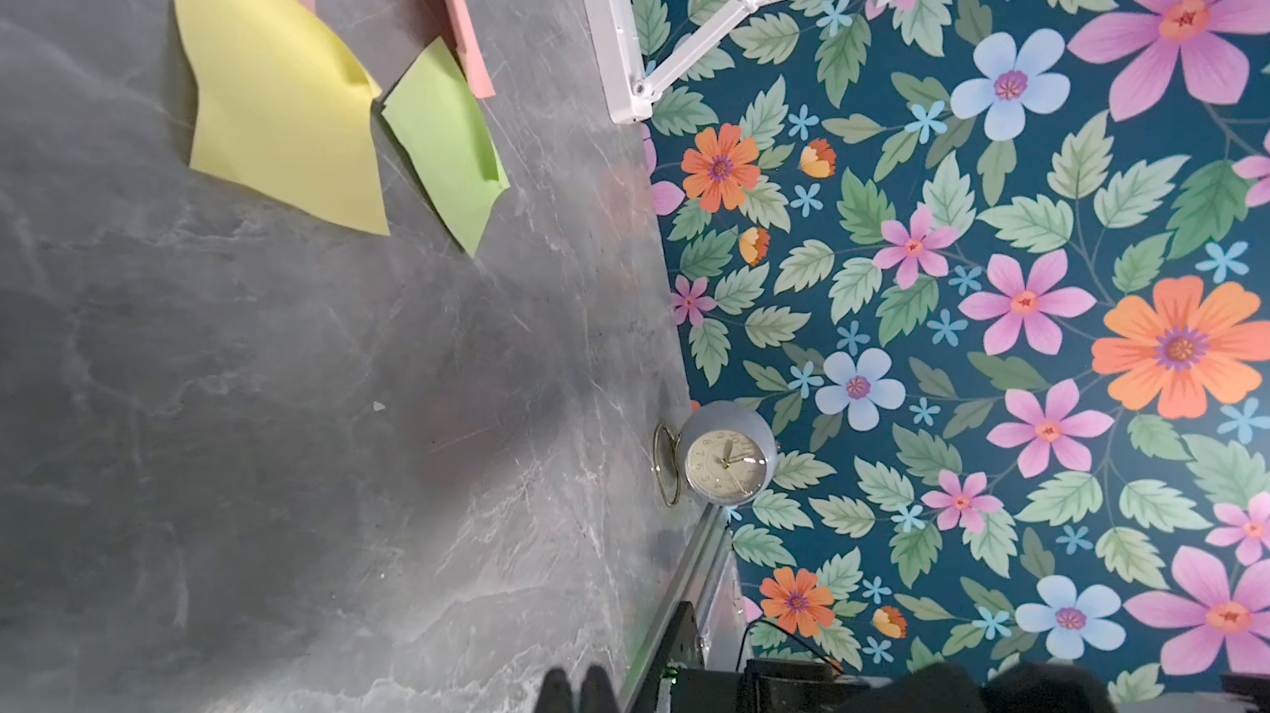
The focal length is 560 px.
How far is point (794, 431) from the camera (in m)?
0.665
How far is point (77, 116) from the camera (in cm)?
14.2
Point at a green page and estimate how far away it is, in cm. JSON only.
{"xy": [432, 110], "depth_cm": 27.0}
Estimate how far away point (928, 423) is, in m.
0.605
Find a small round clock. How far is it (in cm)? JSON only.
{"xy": [721, 453], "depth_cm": 49.5}
